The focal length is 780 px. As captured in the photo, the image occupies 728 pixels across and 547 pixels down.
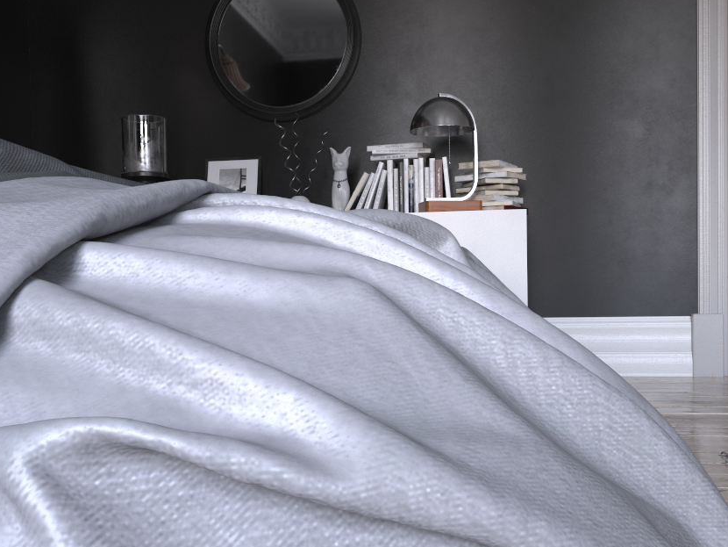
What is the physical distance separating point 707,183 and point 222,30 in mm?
2847

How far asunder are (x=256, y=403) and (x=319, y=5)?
4305 mm

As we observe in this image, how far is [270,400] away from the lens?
50 cm

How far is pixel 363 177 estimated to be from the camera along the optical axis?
412 centimetres

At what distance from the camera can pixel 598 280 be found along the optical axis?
4.30 m

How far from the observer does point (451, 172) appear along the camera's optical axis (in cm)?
442

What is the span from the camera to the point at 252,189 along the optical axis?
4522mm

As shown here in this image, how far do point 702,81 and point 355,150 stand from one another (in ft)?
6.24

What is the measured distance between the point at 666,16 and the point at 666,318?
5.33 feet

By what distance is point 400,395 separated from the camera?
57 centimetres

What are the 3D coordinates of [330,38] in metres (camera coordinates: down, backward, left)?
(-1.34, -4.48, 0.19)

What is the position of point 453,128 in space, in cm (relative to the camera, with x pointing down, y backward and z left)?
(-74, -402, -46)

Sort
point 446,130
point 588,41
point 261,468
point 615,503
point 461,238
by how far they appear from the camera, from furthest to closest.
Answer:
point 588,41 → point 446,130 → point 461,238 → point 615,503 → point 261,468

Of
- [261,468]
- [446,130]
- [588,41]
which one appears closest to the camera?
[261,468]

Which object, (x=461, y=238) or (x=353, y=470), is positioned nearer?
(x=353, y=470)

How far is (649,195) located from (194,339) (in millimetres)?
4108

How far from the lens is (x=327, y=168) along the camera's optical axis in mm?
4524

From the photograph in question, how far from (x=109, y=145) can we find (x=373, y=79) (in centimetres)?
164

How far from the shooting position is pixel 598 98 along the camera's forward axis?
169 inches

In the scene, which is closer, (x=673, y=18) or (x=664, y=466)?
(x=664, y=466)

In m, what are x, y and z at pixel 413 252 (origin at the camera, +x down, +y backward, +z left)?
(-0.02, -0.83, -0.05)

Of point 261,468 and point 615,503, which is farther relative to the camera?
point 615,503

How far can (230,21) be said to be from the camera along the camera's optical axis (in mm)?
4572
